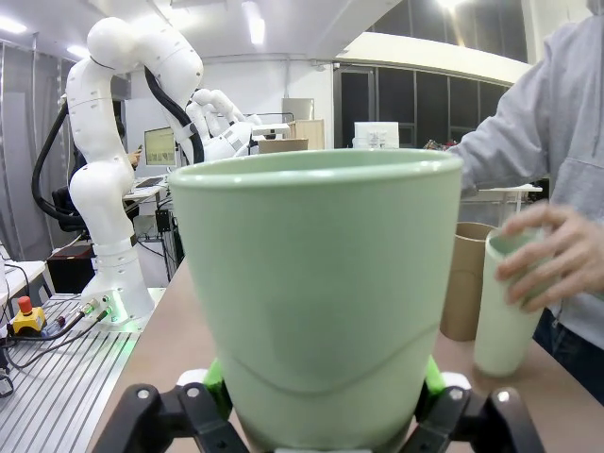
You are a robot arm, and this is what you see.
Figure out whether the surface at (488, 278) or the surface at (306, 20) is nearer the camera.
The surface at (488, 278) is in front.
Figure out whether the surface at (293, 76) or the surface at (129, 382) is nearer the camera.
The surface at (129, 382) is in front.
Figure out whether the surface at (384, 51) or the surface at (211, 419) is nearer the camera.
The surface at (211, 419) is in front.
Along the viewing direction, how far away is the surface at (160, 306)?
0.586 m.
What is the Euclidean distance between the surface at (488, 278) and the surface at (160, 306)?
Around 0.539 m, point to point.
